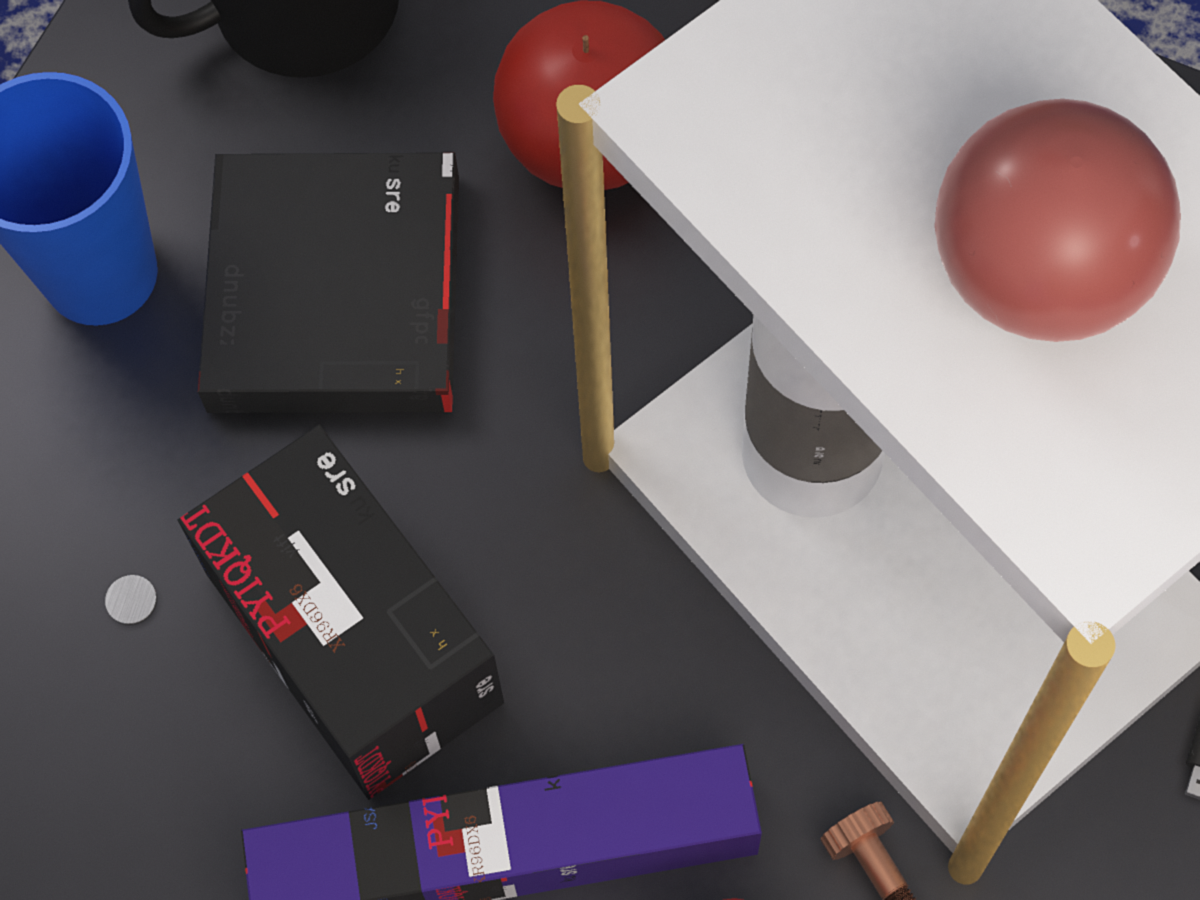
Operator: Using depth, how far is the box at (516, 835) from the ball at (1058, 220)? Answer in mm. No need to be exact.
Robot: 379 mm
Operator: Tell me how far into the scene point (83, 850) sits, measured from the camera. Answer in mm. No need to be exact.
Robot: 977 mm
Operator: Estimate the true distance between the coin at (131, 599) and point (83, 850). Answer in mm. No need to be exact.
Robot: 107 mm
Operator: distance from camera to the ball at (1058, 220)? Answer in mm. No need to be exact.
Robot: 665 mm
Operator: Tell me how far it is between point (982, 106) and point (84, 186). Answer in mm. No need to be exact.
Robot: 457 mm
